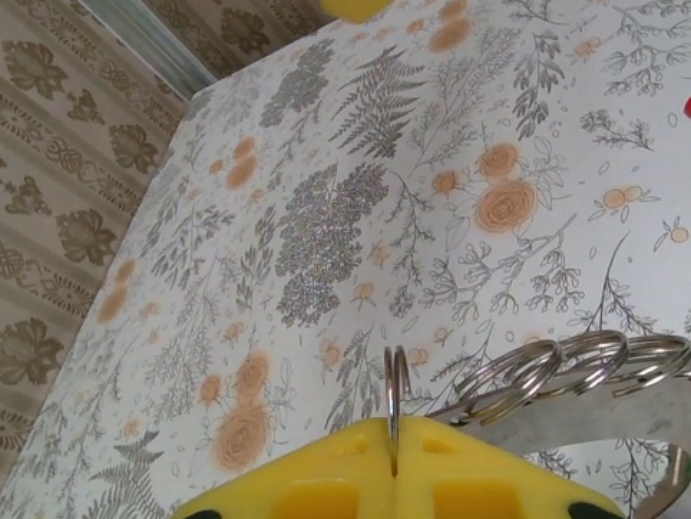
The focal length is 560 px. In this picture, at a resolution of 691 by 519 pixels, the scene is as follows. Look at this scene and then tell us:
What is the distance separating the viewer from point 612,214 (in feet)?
0.952

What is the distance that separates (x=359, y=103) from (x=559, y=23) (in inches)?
7.25

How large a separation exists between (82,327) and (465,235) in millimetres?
420

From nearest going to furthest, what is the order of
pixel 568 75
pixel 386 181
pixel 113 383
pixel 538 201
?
pixel 538 201
pixel 568 75
pixel 386 181
pixel 113 383

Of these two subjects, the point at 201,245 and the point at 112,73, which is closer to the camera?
the point at 201,245

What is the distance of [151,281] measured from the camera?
549 mm

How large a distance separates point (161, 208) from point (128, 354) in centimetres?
19.1

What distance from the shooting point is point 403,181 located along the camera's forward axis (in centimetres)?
40.8

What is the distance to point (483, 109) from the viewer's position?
15.73 inches

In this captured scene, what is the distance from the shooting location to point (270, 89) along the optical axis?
63.7cm

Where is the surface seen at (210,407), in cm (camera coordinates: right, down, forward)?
(-9.3, 10.3, 39.8)

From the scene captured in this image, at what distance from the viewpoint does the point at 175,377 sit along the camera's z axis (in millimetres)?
440

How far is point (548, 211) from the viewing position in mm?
317

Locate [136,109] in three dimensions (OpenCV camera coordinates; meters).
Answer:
(-0.272, -0.196, 0.741)

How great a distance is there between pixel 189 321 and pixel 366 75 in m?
0.277

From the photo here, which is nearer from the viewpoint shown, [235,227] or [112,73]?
[235,227]

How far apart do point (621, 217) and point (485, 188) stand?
0.093 metres

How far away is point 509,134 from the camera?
0.370 meters

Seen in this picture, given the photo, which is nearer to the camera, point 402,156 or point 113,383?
point 402,156

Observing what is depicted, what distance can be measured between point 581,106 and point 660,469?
225 mm

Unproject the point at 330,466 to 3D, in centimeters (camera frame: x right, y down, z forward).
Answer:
(-0.2, 2.7, 7.5)

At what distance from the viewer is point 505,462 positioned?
73 mm

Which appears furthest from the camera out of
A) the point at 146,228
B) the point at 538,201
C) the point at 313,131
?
the point at 146,228
